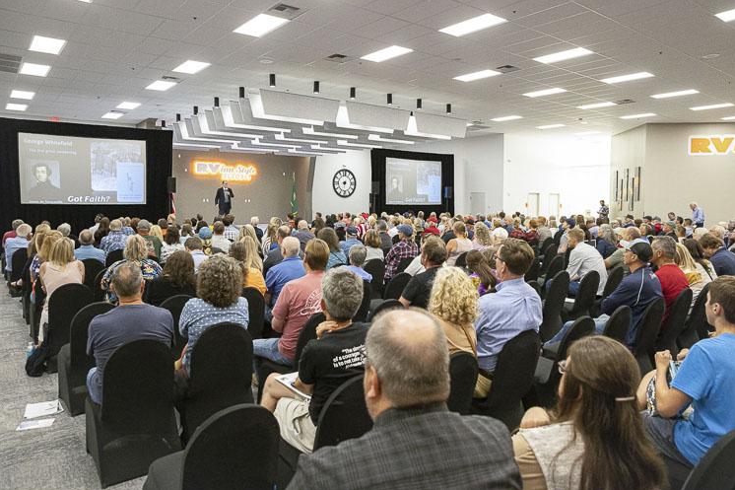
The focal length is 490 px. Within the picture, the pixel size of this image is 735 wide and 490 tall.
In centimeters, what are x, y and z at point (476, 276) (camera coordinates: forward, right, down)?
(404, 90, 26)

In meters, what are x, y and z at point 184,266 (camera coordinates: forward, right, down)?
(4.23, -1.59, 0.19)

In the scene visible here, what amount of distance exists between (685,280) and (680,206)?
1487 centimetres

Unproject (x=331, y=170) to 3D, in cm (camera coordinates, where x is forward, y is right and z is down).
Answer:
(2401, -177, -369)

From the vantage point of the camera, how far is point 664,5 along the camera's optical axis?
20.2ft

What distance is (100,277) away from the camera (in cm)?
521

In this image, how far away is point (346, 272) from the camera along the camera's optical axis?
8.39ft

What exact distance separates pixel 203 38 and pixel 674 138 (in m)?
15.5

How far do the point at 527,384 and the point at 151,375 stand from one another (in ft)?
7.03

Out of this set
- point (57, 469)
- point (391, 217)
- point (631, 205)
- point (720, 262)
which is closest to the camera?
point (57, 469)

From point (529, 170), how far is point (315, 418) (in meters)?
21.0

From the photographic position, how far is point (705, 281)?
15.0ft

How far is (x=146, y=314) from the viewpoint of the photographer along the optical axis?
114 inches

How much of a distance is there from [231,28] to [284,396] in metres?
6.31

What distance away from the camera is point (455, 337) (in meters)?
2.73

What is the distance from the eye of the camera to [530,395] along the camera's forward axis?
10.5 feet

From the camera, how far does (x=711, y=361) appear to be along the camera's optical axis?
1.90 metres

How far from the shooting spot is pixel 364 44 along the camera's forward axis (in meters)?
7.91

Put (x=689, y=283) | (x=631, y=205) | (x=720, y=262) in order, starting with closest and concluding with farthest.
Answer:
1. (x=689, y=283)
2. (x=720, y=262)
3. (x=631, y=205)

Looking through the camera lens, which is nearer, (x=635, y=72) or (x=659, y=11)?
(x=659, y=11)

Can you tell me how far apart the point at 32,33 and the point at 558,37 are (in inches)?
317

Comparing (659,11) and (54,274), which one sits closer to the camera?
(54,274)

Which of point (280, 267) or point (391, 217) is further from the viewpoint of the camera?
point (391, 217)
